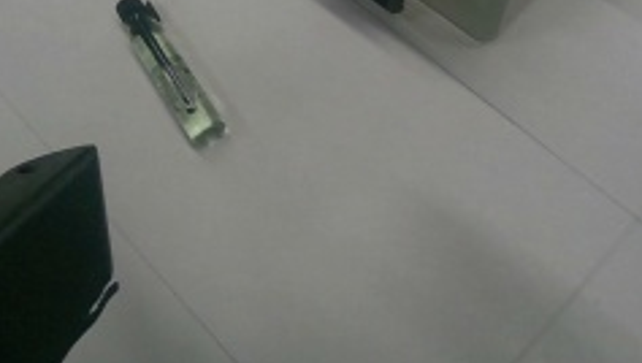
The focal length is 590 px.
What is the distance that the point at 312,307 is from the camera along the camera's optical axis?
0.148m

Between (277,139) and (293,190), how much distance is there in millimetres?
15

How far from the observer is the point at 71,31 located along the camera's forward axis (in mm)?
180

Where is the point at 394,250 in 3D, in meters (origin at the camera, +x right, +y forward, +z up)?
(0.018, 0.149, -0.017)

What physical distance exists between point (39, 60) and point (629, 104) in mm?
169

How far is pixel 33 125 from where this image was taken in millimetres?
172

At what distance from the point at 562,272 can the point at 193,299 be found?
3.59 inches

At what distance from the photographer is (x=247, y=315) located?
14.9 centimetres

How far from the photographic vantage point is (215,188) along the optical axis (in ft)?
0.524

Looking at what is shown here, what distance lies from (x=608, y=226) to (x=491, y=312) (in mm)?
36

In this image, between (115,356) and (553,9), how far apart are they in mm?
148

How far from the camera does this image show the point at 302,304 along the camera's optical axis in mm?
148

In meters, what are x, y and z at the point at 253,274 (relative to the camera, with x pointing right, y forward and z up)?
(-0.017, 0.152, -0.023)

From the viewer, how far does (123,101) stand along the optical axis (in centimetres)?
17.0

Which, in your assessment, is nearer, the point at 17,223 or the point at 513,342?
the point at 17,223

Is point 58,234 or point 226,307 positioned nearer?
point 58,234

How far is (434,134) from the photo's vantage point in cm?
15.5

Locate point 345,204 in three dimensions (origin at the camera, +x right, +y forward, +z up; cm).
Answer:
(0.6, 15.4, -0.6)

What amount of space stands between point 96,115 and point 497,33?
11.5 cm

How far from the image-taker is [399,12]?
15.9 centimetres

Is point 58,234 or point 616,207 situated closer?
point 58,234
